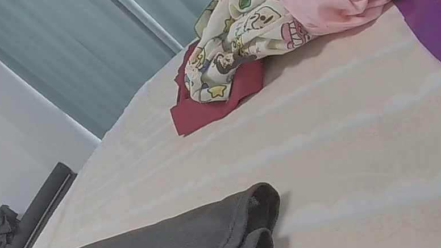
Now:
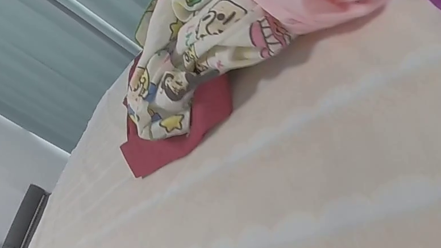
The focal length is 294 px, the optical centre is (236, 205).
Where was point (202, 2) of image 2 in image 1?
[250, 7]
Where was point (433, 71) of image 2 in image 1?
[391, 57]
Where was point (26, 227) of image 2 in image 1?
[48, 201]
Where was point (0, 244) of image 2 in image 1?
[21, 214]
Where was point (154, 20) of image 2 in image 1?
[214, 15]
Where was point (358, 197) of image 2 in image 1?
[335, 123]
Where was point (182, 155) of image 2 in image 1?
[220, 117]
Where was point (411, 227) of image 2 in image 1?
[361, 132]
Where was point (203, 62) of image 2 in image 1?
[245, 49]
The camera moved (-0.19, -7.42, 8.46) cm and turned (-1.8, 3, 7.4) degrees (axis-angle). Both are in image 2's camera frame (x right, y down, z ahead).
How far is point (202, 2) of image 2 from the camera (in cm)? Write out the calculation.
In image 1: (250, 7)
Lens distortion: too large to triangulate
Estimated depth ≈ 22.7 cm
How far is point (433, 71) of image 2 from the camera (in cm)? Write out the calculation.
In image 1: (391, 57)
Lens distortion: too large to triangulate
Estimated depth ≈ 12.5 cm
